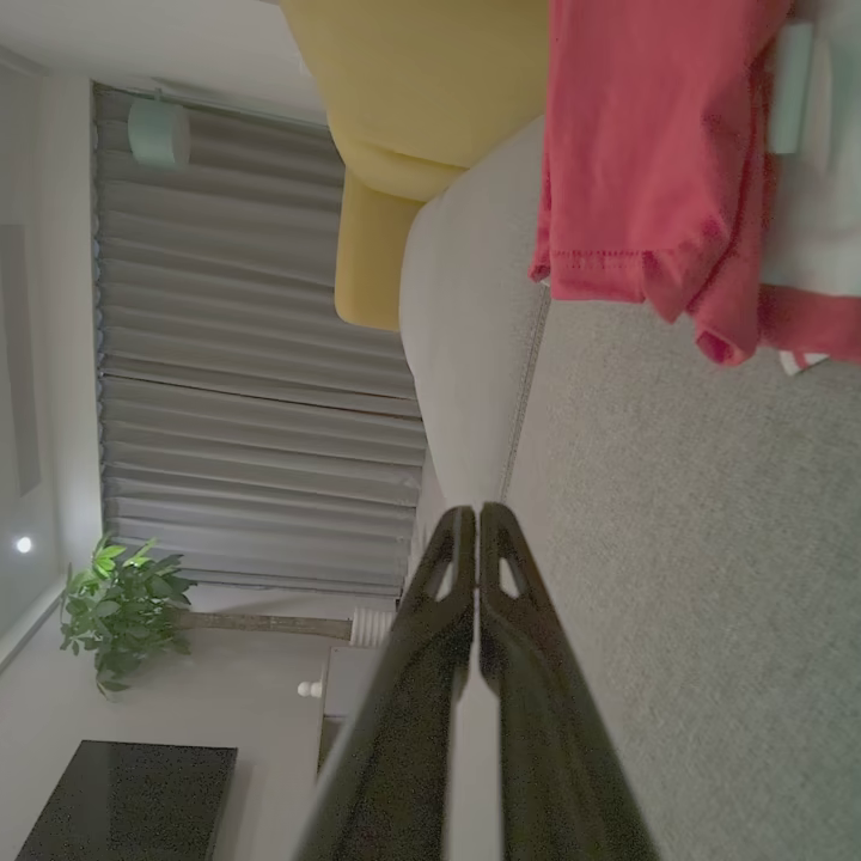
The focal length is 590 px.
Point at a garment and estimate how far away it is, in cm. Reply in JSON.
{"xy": [658, 165], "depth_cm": 15.6}
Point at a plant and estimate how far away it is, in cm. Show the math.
Position in the image: (127, 593)
Opposite edges: (122, 690), (129, 555)
Apparent span = sqrt((129 - 122)**2 + (690 - 555)**2) = 135 px
True span ~ 74.8 cm
Distance from the camera = focal length * true span / apparent span = 590 * 74.8 / 135 = 326.9 cm
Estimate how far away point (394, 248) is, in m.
2.704
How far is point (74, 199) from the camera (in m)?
3.209
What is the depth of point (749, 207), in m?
0.124
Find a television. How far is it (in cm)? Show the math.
Position in the image: (138, 799)
Opposite edges: (49, 800), (224, 800)
Apparent span = 224 - 49 = 175 px
True span ~ 72.4 cm
Distance from the camera = focal length * true span / apparent span = 590 * 72.4 / 175 = 244.1 cm
